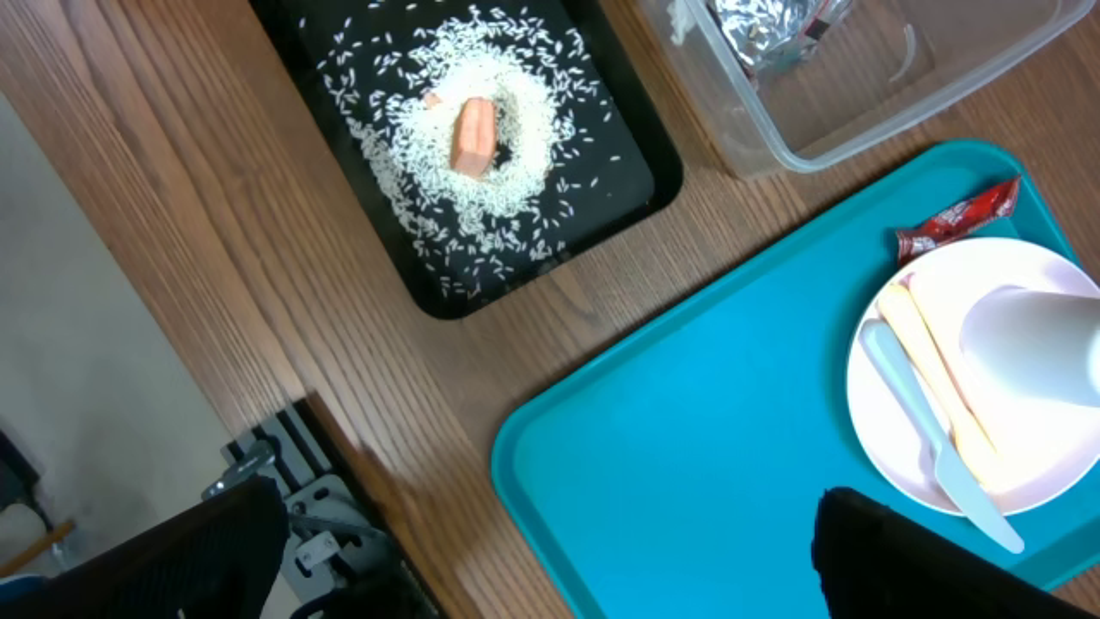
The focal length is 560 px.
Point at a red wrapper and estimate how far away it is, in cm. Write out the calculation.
Location: (983, 208)
Endpoints: (900, 248), (1018, 193)
Apparent size = √((1018 − 900)² + (248 − 193)²) = 130 px
Real size ≈ 8.4 cm
Depth = focal length × real size ÷ apparent size = 560 × 8.4 ÷ 130 = 36.2 cm
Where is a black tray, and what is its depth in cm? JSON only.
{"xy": [636, 189], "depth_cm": 37.9}
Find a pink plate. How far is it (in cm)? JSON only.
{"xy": [1044, 432], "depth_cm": 37.9}
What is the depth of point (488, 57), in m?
0.371
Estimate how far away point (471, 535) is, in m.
0.394
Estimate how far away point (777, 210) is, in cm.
38.1
